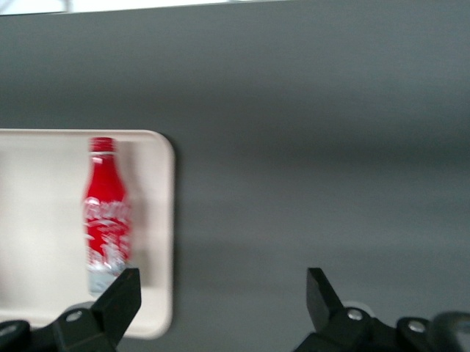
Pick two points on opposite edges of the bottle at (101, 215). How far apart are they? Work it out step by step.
Real span ≈ 5.1 cm
Edge pixels: (84, 215), (129, 215)
Apparent span = 129 − 84 = 45 px
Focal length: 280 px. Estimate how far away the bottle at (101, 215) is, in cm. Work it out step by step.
Depth = focal length × real span / apparent span = 280 × 5.1 / 45 = 31.7 cm
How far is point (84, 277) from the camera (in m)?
0.386
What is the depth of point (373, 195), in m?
0.346
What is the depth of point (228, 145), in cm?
36.3
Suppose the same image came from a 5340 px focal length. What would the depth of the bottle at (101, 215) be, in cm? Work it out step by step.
Depth = focal length × real span / apparent span = 5340 × 5.1 / 45 = 605.2 cm
